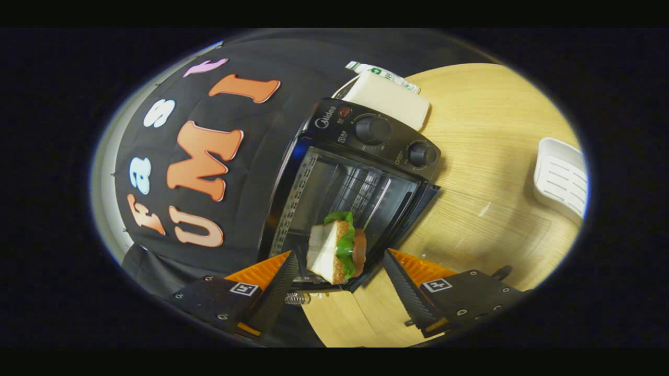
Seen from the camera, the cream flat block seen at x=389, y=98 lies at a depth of 0.23 m.
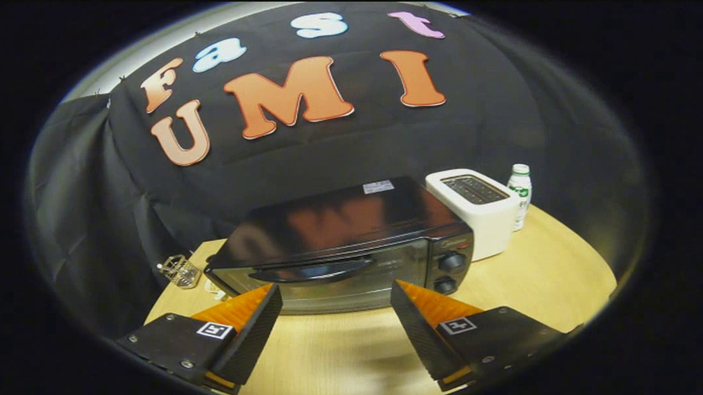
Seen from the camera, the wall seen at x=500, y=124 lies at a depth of 0.60 m.
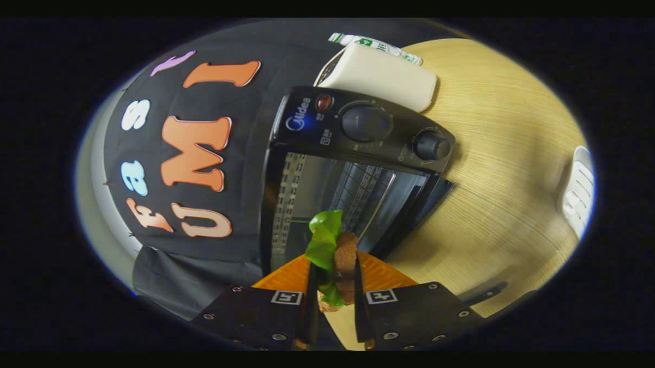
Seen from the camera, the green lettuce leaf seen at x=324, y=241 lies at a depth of 0.13 m.
